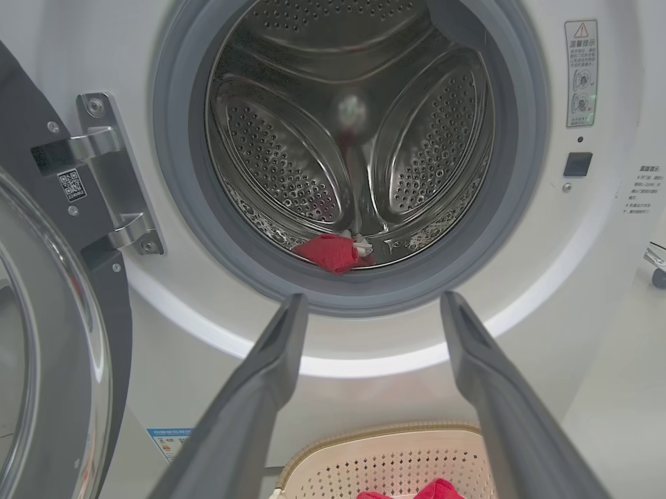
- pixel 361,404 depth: 39 centimeters
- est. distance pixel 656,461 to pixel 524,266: 56 centimeters
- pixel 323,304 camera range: 35 centimeters
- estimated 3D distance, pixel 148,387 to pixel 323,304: 24 centimeters
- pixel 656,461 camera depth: 50 centimeters
